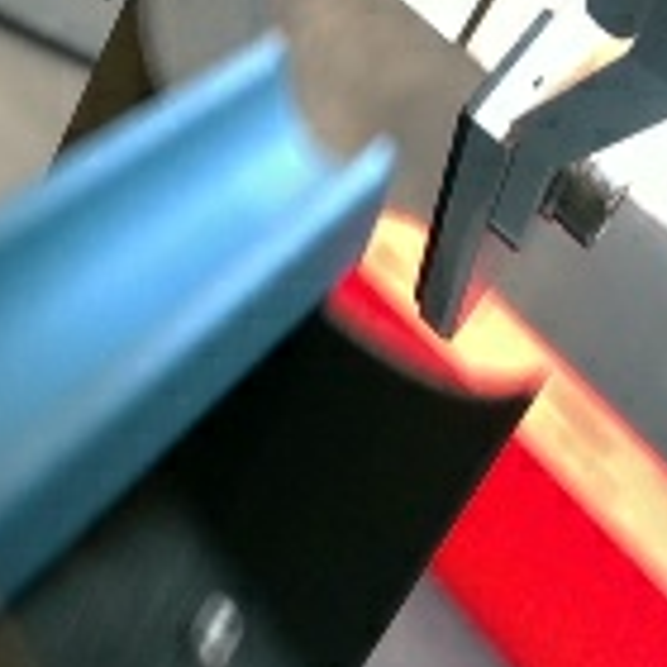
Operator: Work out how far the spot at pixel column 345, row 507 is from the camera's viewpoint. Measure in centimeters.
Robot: 16.0 centimeters.
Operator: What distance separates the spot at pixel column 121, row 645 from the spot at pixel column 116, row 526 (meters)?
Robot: 0.023 meters.
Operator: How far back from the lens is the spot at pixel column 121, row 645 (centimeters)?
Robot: 13.2 centimeters.
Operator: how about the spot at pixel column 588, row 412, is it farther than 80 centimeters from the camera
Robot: No.
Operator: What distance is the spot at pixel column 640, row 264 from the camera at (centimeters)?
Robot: 55.6 centimeters.
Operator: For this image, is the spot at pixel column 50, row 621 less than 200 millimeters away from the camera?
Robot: Yes.
